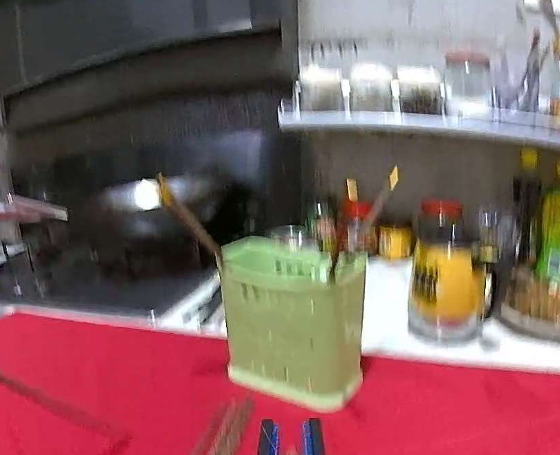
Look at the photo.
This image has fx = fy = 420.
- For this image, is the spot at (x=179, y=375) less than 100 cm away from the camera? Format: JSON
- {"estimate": true}
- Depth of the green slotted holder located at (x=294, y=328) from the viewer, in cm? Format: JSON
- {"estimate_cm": 38.6}
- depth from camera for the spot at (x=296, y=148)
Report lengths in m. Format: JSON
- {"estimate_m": 0.911}
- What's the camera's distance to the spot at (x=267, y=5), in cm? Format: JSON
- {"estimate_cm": 80.2}
